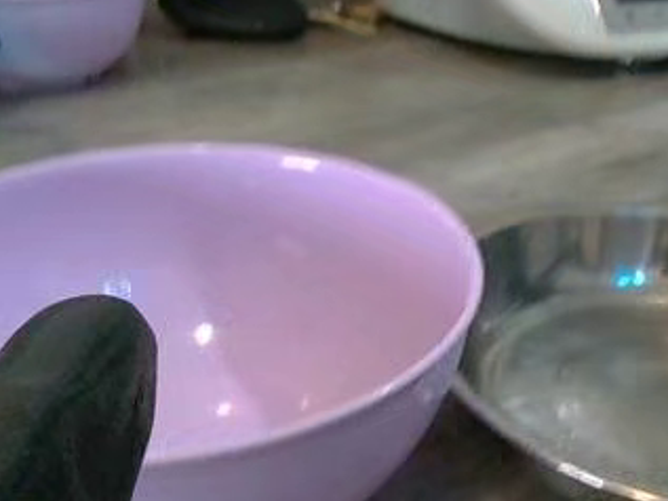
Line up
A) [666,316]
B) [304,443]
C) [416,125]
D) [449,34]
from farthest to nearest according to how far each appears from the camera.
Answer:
[449,34] > [416,125] > [666,316] > [304,443]

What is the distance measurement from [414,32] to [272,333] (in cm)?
50.2

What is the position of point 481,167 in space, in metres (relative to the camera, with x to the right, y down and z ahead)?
(0.074, -0.041, 0.427)

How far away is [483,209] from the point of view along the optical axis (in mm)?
381

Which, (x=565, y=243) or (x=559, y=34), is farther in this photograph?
(x=559, y=34)

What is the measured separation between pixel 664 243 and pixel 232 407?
0.16 metres

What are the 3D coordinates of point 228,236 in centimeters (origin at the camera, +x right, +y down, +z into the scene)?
(-2.9, -0.4, 24.4)

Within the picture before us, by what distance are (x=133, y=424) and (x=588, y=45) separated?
1.728 ft

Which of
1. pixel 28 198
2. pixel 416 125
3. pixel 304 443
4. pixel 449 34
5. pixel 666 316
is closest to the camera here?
pixel 304 443

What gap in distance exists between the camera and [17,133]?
18.30 inches

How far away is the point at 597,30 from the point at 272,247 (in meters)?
0.40

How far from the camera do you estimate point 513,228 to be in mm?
275

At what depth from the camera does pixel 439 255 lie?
0.22m

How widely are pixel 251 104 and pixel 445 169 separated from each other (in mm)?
146

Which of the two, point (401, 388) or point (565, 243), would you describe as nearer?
point (401, 388)

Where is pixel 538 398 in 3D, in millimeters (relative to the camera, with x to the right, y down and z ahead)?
(59, 43, 242)

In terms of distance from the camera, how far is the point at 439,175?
0.42 meters

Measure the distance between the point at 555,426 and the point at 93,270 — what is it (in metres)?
0.13

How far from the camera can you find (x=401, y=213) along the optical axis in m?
0.23

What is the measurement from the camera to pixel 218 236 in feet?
0.80

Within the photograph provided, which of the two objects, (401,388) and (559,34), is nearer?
(401,388)

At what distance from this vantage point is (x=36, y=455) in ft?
0.22

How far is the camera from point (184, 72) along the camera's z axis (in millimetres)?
574
